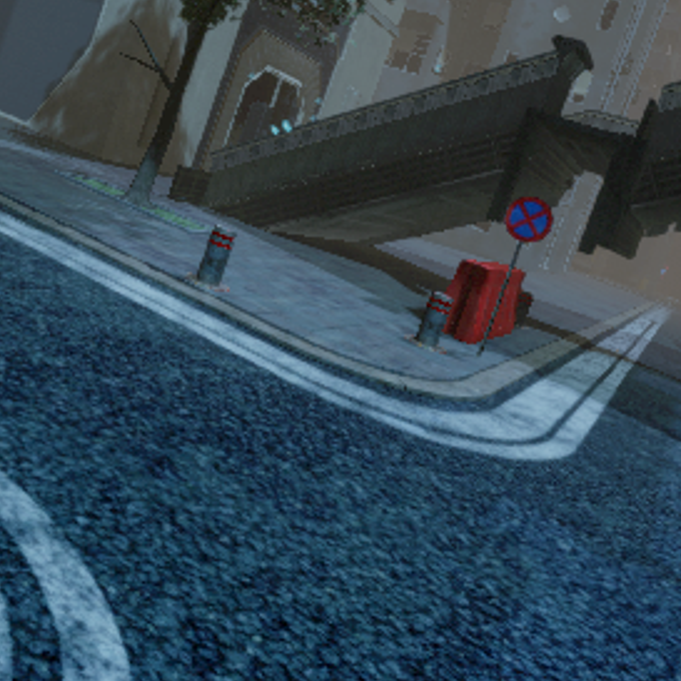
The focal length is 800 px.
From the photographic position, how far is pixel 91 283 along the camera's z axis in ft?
20.3

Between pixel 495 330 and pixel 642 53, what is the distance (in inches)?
1237

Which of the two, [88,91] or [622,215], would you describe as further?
[88,91]

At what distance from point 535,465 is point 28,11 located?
15.1 metres

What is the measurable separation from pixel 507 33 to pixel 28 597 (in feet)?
109

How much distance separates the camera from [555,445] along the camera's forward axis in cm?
684

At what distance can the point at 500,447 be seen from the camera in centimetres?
615

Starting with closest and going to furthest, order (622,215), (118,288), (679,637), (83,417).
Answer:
(83,417), (679,637), (118,288), (622,215)

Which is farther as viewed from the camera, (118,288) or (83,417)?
(118,288)

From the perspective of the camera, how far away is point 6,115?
1617 centimetres

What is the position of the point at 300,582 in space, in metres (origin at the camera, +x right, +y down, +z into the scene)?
(-0.17, 0.87, 3.27)

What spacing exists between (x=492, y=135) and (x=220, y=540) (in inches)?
380

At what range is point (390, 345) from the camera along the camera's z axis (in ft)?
26.1

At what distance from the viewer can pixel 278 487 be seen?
13.1ft

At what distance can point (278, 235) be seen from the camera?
1338 cm

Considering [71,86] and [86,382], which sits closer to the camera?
[86,382]

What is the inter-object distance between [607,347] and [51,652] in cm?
1420

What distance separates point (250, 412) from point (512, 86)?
8.63 meters

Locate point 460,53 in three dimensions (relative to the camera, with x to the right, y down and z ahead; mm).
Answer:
(5740, -13876, 37036)

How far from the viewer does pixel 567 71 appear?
430 inches

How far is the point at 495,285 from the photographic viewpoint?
1026 centimetres

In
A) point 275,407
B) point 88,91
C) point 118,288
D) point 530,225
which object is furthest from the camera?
point 88,91

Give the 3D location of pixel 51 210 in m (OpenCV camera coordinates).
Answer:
(-3.09, -1.40, 8.16)
